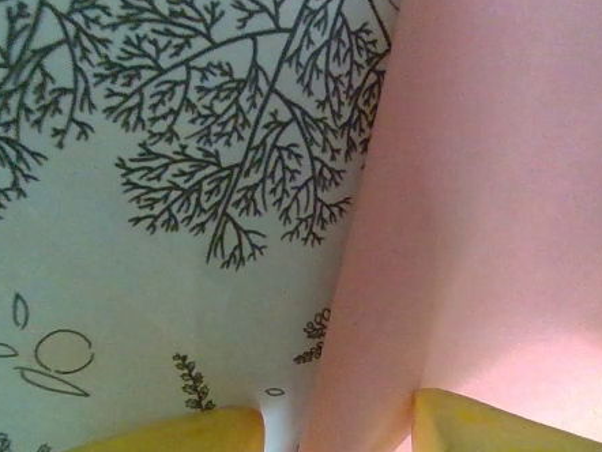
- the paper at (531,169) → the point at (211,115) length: 2 in
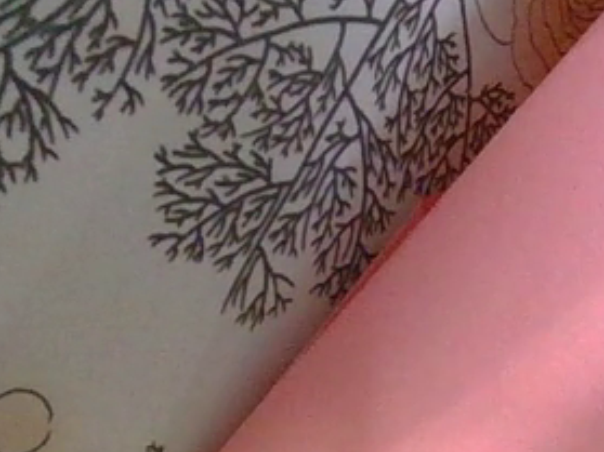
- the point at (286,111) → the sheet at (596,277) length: 2 in
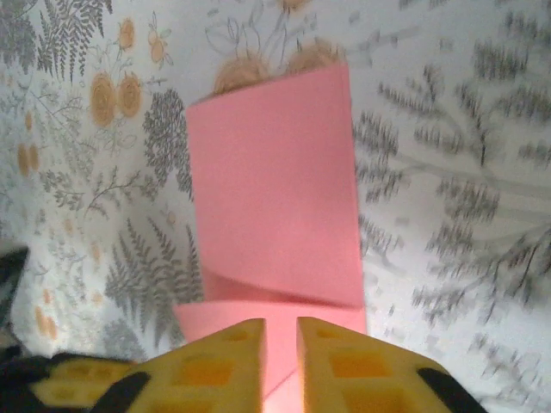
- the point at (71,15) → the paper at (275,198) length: 10 in
